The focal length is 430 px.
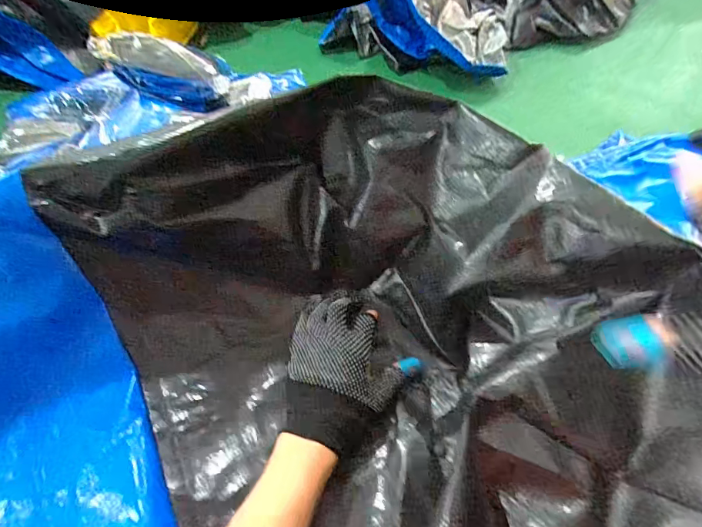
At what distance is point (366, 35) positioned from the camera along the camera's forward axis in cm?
175.2

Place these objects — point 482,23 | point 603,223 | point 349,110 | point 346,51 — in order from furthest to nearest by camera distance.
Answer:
point 346,51 → point 482,23 → point 349,110 → point 603,223

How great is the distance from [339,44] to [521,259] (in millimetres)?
1677

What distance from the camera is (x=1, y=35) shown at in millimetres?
1786

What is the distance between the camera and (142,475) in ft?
1.185

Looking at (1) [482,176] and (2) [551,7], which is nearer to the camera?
(1) [482,176]

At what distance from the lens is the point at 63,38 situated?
6.212ft

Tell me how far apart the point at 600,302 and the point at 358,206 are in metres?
0.219

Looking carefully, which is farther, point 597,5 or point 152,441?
point 597,5

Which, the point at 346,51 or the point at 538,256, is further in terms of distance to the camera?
the point at 346,51

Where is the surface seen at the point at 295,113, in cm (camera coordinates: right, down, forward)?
(-5.9, -15.6, 44.7)

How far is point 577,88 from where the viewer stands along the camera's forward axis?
1.567 metres

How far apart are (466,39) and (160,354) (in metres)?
1.517

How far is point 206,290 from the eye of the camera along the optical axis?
0.445 m

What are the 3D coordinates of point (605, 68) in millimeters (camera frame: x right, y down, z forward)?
(902, -696, 1637)

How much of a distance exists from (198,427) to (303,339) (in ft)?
0.427

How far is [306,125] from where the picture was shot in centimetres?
45.0

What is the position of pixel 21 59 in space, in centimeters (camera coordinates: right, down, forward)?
(-150.0, -92.8, 184.9)

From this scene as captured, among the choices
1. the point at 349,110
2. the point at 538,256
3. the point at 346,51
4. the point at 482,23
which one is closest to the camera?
the point at 538,256

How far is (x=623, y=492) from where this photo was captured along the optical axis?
0.887 feet

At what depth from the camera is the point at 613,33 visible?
68.50 inches

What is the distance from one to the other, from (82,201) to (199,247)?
0.380ft

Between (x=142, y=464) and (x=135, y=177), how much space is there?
0.867ft
